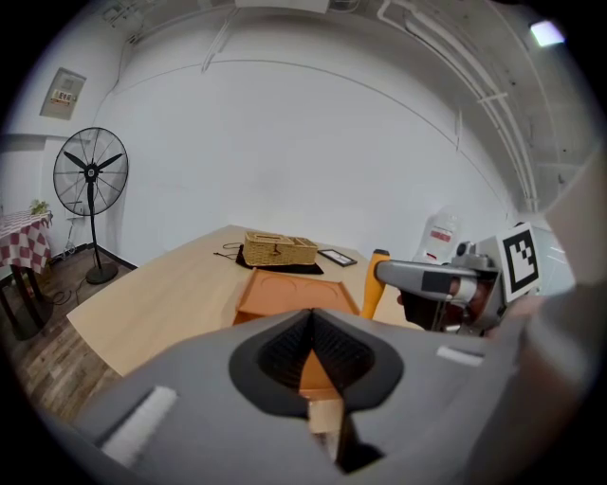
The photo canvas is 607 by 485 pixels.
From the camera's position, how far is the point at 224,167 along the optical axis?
873 mm

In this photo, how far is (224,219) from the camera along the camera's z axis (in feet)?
3.204

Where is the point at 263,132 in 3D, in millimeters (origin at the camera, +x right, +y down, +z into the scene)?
(-299, -765, 830)

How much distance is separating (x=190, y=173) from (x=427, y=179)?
1.983m

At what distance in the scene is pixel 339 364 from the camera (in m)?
0.069

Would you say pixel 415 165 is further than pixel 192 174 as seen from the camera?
Yes

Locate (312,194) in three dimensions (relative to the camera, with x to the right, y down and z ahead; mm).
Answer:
(46, -333, 979)

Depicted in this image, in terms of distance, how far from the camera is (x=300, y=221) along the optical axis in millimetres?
1027

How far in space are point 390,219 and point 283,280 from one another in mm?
1085

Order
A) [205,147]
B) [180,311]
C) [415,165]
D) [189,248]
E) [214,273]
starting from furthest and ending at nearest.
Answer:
[415,165] > [205,147] > [189,248] > [214,273] > [180,311]

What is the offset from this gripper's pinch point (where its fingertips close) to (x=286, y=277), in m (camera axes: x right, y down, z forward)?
(-0.058, 0.039, 0.251)

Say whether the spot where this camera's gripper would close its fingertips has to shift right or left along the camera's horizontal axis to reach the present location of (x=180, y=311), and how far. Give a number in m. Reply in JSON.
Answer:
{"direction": "left", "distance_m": 0.276}

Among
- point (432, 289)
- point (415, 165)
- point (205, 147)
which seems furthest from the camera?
point (415, 165)

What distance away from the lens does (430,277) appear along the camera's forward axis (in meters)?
0.107

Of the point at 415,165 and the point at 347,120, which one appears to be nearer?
the point at 347,120

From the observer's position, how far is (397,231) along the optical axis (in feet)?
3.642

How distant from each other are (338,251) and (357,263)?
0.610 feet

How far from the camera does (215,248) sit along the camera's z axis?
55.9 centimetres

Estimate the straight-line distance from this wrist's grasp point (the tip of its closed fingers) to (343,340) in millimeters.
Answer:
44

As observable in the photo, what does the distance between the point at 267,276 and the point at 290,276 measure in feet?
0.200

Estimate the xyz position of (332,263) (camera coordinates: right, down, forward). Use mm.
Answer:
(137, 116, 727)

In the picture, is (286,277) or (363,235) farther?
(363,235)

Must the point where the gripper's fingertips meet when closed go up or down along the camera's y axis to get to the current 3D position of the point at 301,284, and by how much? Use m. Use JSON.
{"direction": "down", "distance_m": 0.054}

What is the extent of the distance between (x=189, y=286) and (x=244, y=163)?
89.0cm

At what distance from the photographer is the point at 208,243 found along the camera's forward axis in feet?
1.914

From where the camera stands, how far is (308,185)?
0.959m

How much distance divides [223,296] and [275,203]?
77.4cm
